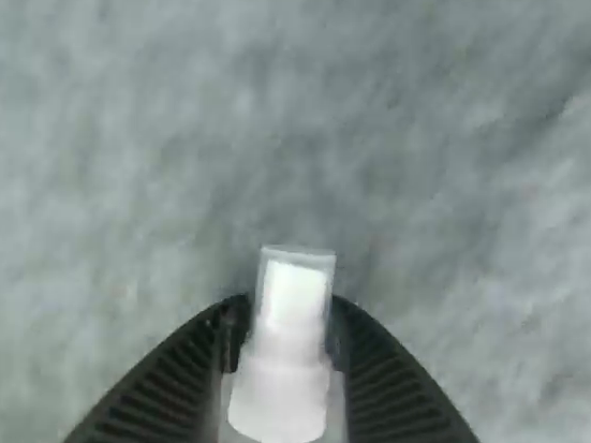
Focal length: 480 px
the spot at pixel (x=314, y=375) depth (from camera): 114 millimetres
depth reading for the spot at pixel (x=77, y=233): 118 millimetres
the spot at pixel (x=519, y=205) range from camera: 121 millimetres
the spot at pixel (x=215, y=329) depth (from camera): 112 millimetres
